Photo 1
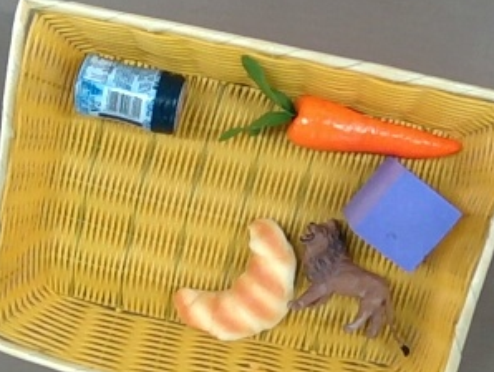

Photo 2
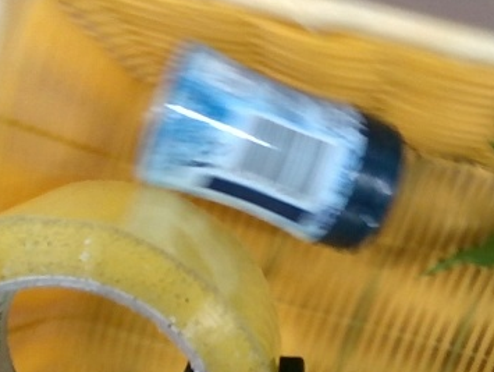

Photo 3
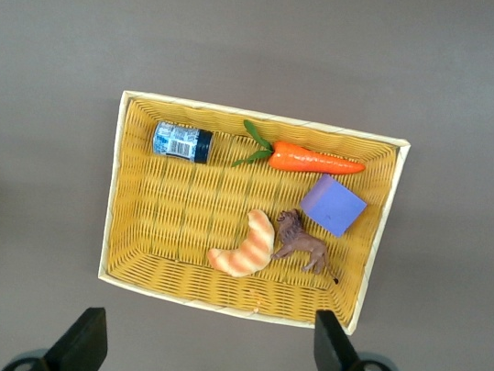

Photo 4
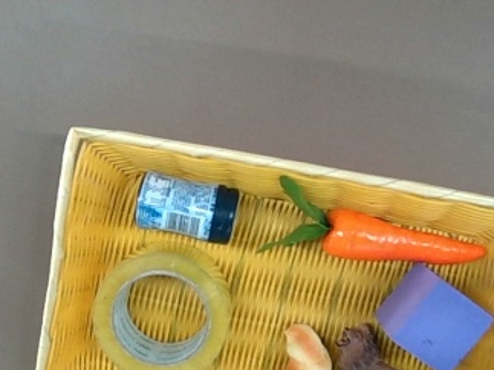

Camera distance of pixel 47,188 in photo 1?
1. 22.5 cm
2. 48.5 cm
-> 2
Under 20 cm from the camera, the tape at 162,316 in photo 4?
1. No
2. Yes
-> 1
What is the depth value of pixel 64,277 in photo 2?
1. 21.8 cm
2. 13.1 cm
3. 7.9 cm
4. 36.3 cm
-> 2
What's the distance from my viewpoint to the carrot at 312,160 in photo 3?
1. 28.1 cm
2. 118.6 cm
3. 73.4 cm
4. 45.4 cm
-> 4
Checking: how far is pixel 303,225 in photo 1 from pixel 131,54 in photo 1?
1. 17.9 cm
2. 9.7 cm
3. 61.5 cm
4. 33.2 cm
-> 1
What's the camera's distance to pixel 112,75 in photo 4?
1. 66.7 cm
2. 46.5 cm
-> 2
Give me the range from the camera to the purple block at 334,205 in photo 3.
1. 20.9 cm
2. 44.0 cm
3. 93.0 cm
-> 2
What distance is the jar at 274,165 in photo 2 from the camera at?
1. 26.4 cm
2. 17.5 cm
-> 2
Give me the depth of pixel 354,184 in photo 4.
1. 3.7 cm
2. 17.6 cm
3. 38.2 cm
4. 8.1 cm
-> 3
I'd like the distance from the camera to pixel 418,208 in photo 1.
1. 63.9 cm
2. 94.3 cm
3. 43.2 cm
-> 3
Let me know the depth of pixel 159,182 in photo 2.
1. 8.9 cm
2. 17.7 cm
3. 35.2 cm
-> 2
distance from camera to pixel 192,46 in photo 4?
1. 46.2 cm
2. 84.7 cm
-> 1
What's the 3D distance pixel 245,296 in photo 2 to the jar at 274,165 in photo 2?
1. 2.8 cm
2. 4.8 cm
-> 2
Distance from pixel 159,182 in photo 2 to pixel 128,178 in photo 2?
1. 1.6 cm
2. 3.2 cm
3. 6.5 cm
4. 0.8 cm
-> 3
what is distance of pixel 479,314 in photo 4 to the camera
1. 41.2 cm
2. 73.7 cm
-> 1
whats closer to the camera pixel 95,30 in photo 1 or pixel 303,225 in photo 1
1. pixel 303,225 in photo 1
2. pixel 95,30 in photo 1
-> 2
